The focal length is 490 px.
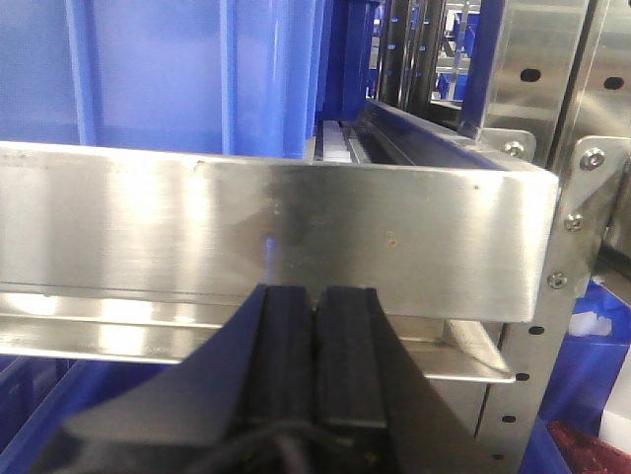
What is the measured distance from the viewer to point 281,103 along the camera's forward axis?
0.238m

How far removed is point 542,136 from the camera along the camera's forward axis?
12.63 inches

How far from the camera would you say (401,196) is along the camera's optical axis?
20.6 centimetres

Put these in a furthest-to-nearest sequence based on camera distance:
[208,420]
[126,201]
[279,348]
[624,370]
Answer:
[624,370], [126,201], [279,348], [208,420]

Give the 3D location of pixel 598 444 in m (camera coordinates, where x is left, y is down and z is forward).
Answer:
(-0.498, 0.388, 0.827)

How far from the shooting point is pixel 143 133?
8.94 inches

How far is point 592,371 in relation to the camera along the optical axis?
0.868 meters

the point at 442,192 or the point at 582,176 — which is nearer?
the point at 442,192

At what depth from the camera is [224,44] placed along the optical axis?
202mm

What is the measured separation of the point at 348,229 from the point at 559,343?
27.2cm

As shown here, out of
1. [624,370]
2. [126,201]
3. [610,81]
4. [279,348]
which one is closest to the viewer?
[279,348]

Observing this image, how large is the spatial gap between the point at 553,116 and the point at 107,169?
0.269 m

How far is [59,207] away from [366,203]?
0.421ft

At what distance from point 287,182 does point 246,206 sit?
0.075 ft

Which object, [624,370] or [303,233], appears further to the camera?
[624,370]

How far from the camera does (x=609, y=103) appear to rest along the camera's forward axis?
12.32 inches

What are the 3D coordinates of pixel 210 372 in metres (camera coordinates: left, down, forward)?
(0.015, 0.025, 0.077)

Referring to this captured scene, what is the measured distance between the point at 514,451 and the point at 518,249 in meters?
0.312

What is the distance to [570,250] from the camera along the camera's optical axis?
35.0cm

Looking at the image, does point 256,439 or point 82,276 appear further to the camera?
point 82,276

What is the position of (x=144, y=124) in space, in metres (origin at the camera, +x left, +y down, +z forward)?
(0.074, -0.042, 0.227)

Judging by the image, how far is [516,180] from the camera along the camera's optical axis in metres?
0.216

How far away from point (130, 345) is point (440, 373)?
0.500 ft
